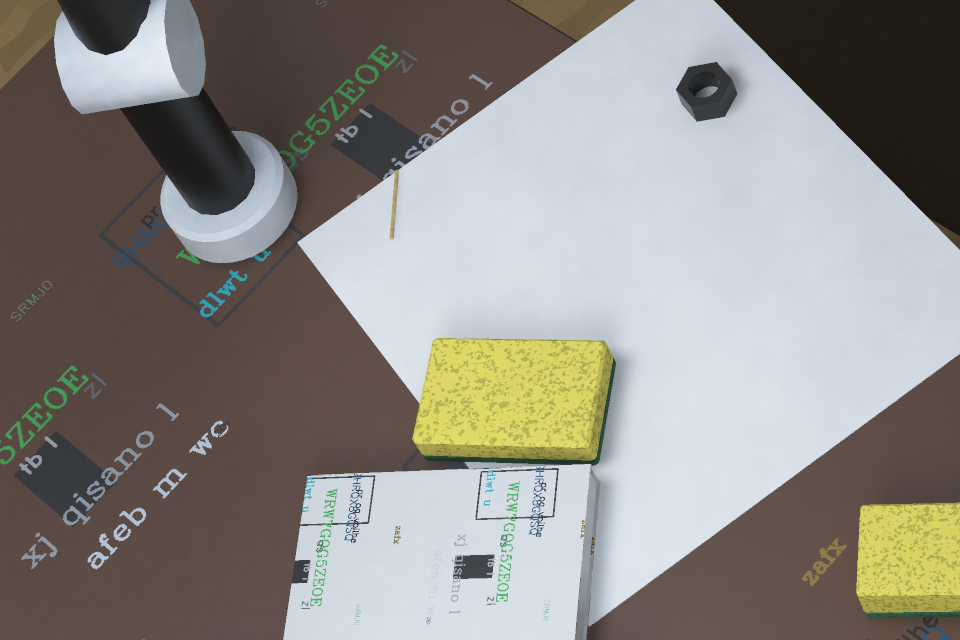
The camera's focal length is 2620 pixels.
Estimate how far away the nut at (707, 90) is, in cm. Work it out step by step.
Actual span ≈ 3.6 cm
Edges: (679, 96), (734, 86)
Apparent span = √((734 − 679)² + (96 − 86)²) = 56 px
Distance = focal length × actual span / apparent span = 2620 × 3.6 / 56 = 168.4 cm
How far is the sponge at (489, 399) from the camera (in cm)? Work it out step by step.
Actual span ≈ 11.6 cm
Edges: (421, 397), (608, 403)
Apparent span = √((608 − 421)² + (403 − 397)²) = 187 px
Distance = focal length × actual span / apparent span = 2620 × 11.6 / 187 = 162.5 cm
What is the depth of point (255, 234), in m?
1.716
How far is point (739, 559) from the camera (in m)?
1.524
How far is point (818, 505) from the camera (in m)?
1.527
